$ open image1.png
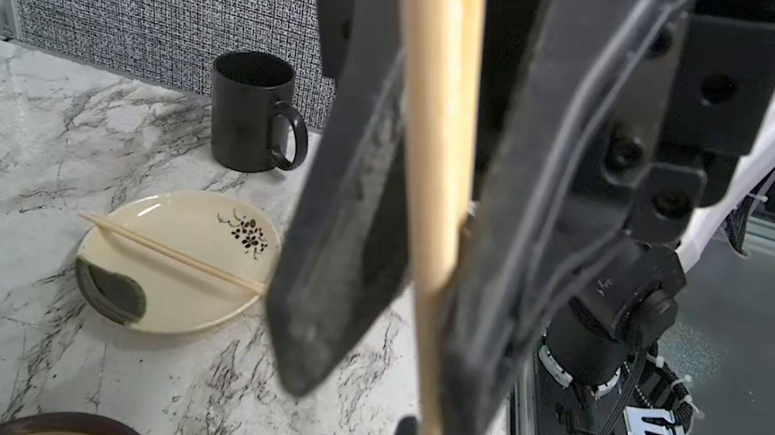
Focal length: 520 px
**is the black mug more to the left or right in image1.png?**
Left

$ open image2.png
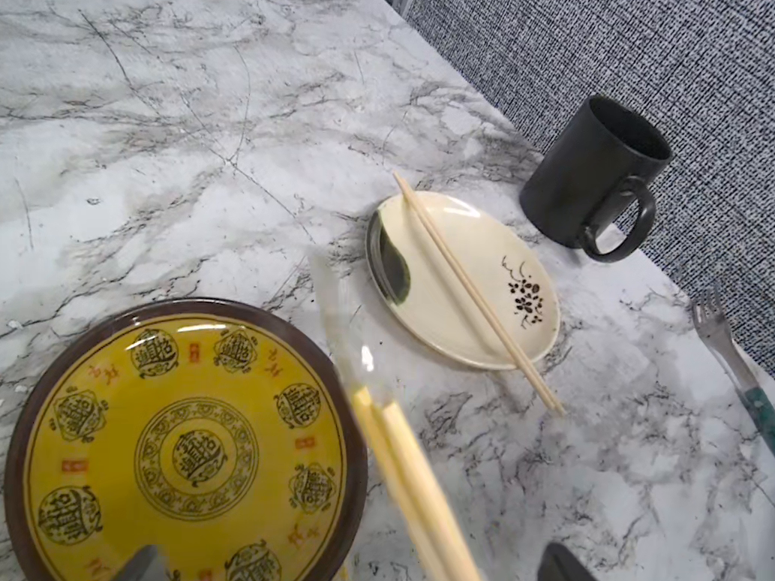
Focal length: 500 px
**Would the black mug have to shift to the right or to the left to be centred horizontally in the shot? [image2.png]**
Left

